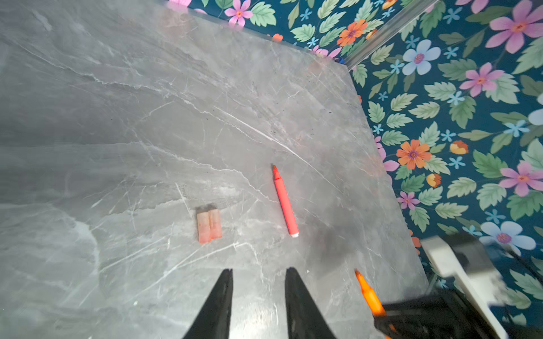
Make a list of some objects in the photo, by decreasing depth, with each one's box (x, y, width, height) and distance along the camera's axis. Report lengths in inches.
1. red marker: [273, 165, 26, 72]; 12.9 in
2. pink rectangular block: [208, 209, 14, 30]; 10.1 in
3. pink rectangular block: [197, 212, 14, 32]; 9.8 in

